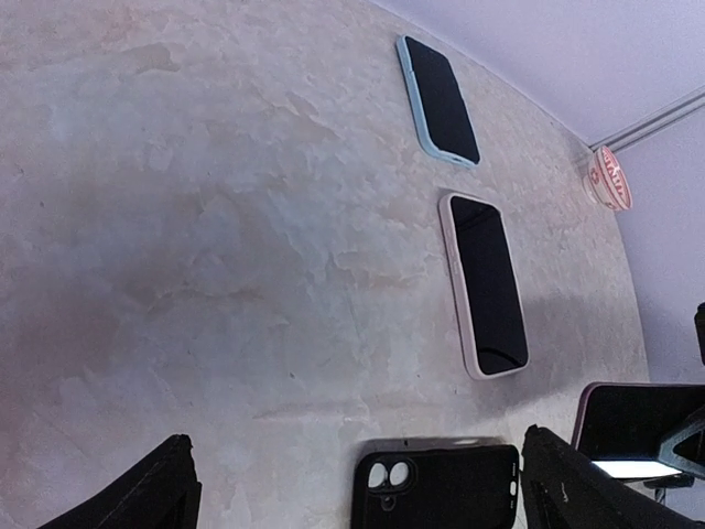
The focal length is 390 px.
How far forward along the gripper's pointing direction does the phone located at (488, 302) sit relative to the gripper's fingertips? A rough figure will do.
7 inches
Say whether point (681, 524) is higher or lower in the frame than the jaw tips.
lower
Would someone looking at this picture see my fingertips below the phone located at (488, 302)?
yes
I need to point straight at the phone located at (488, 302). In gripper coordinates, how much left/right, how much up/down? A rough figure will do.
4 inches to the right; 3 inches down
